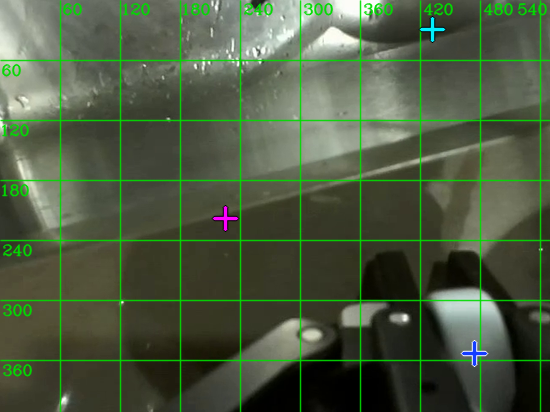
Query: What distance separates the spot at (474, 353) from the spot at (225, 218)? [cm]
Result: about 7.6 cm
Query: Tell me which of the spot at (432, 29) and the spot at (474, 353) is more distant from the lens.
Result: the spot at (432, 29)
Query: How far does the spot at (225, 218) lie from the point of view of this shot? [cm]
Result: about 17.1 cm
